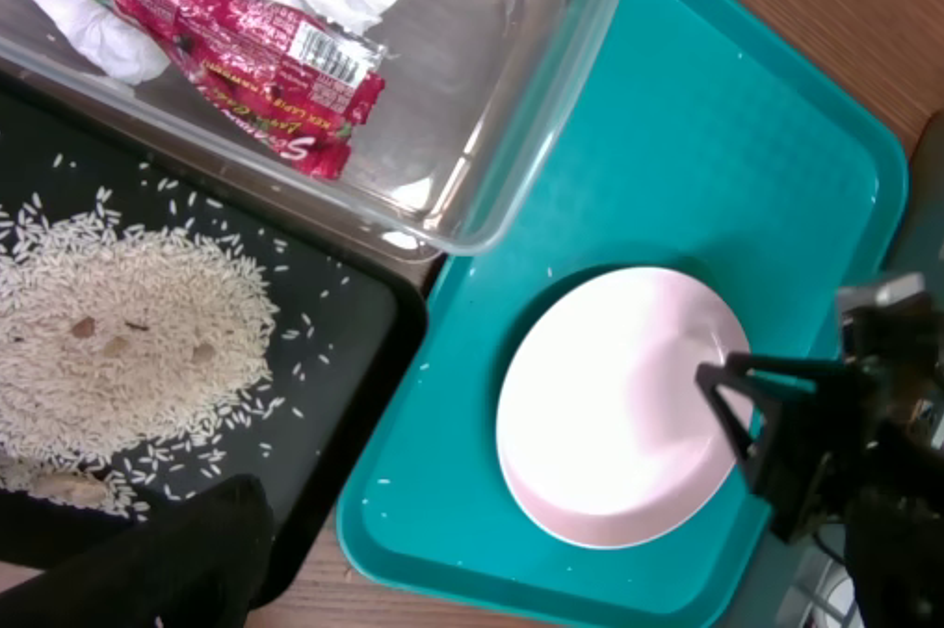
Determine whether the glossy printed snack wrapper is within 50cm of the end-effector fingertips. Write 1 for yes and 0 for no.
1
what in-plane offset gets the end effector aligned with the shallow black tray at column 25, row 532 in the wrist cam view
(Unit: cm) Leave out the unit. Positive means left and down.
[+25.7, +15.6]
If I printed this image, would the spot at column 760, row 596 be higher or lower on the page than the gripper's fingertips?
lower
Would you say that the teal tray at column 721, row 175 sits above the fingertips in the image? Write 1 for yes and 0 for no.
1
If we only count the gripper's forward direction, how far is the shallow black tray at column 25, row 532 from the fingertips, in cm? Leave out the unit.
13.6
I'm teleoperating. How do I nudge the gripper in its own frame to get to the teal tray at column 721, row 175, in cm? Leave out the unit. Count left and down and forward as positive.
[-10.8, +3.5, +33.5]
